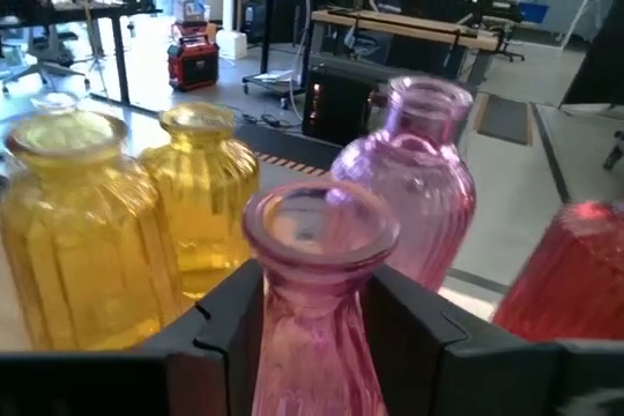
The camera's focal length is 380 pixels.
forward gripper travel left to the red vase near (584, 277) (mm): 23
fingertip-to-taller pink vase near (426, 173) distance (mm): 60
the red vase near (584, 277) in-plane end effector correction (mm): right 102 / down 16
